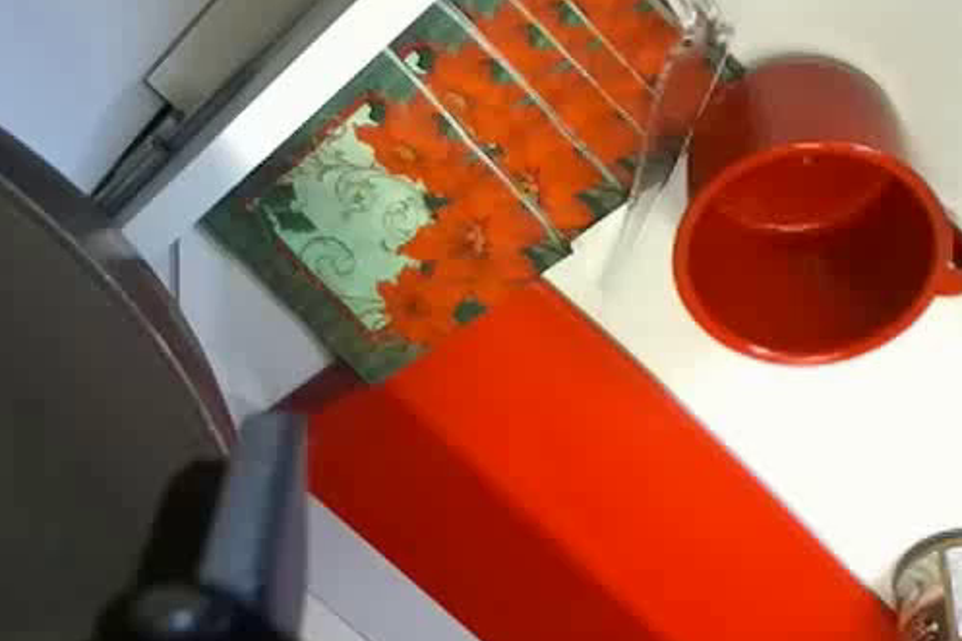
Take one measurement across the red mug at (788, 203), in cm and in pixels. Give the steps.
True size: about 11.3 cm
Endpoints: (721, 88), (872, 348)
Size in pixels = sqrt((872 - 721)^2 + (348 - 88)^2) = 301 px
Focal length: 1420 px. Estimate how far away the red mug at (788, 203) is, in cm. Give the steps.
Distance = focal length * true size / size in pixels = 1420 * 11.3 / 301 = 53.3 cm
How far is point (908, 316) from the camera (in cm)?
52.3
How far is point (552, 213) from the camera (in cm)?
58.7
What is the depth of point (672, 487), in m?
0.661
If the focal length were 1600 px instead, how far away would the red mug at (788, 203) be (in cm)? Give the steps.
Distance = focal length * true size / size in pixels = 1600 * 11.3 / 301 = 60.1 cm
